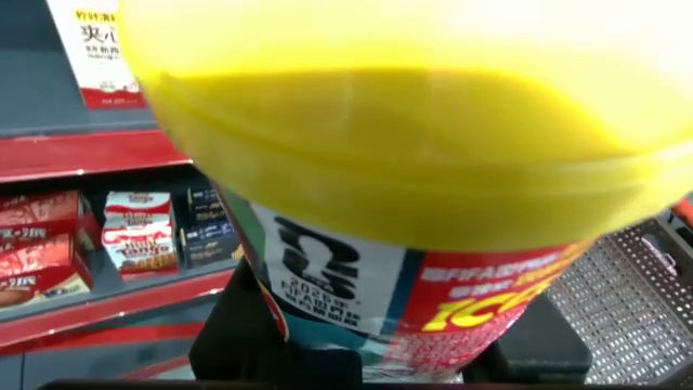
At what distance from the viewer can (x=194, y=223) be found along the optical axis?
70.3cm

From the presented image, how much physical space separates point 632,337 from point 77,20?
81.8 centimetres

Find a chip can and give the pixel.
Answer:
[358,293]

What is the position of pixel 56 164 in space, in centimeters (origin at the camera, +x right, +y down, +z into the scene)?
(-28.6, -2.9, 35.5)

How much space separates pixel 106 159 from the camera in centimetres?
37.4

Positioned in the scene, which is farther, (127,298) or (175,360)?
(175,360)

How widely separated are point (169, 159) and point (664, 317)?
80.5cm

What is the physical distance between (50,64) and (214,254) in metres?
0.404

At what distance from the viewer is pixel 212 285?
71.7 cm

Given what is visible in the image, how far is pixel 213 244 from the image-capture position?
2.187 feet

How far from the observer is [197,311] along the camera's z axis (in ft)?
3.379

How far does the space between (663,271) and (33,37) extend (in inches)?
38.76

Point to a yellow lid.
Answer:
(410, 98)

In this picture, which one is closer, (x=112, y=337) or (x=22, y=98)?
(x=22, y=98)

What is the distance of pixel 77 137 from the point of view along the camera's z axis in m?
0.350

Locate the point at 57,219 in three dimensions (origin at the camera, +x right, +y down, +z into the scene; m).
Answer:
(-0.473, 0.043, 0.590)

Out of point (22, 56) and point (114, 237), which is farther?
point (114, 237)

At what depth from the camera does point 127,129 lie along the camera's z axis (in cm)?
36.8

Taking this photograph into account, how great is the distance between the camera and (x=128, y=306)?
664 mm
